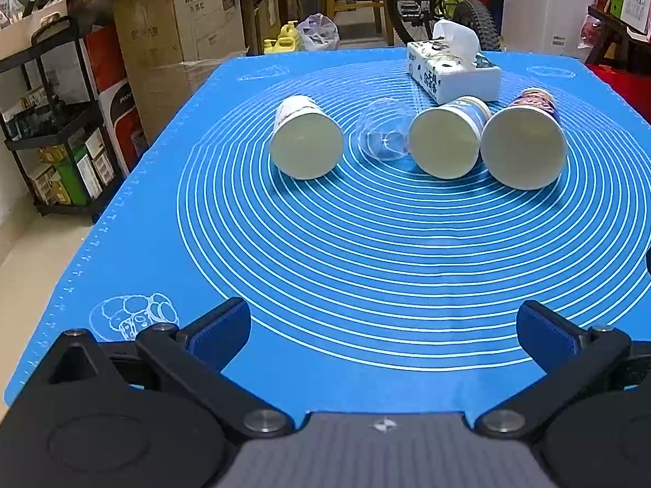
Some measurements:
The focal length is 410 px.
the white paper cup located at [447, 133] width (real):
6.7cm
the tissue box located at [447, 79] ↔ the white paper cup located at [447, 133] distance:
15.8cm
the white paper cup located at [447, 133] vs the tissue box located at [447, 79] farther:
the tissue box
